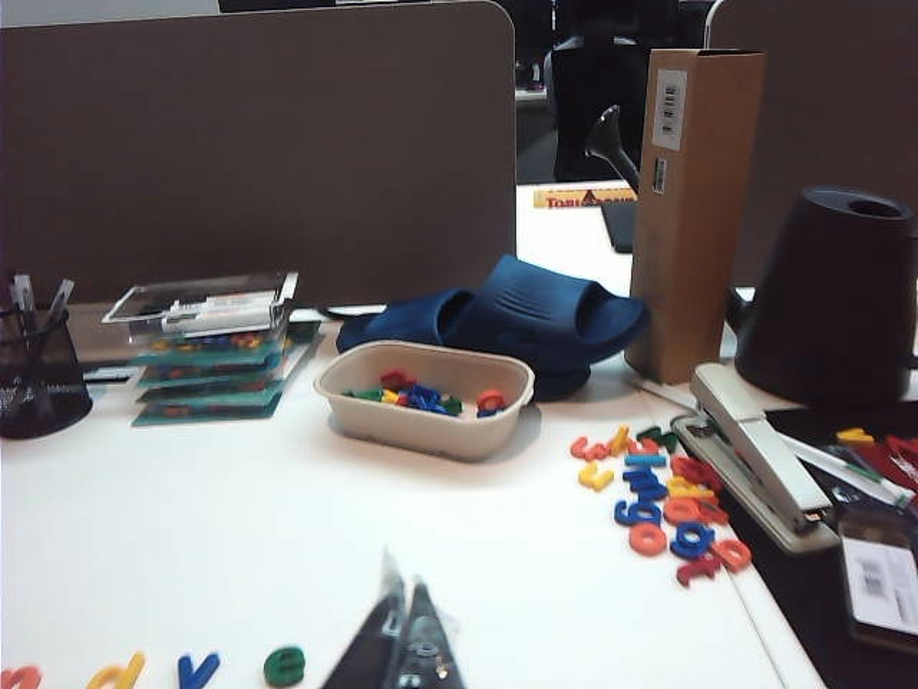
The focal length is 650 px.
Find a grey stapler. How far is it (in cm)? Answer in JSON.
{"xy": [732, 434], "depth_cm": 48.0}
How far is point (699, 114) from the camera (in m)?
0.520
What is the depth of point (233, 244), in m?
0.751
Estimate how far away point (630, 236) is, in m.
1.048
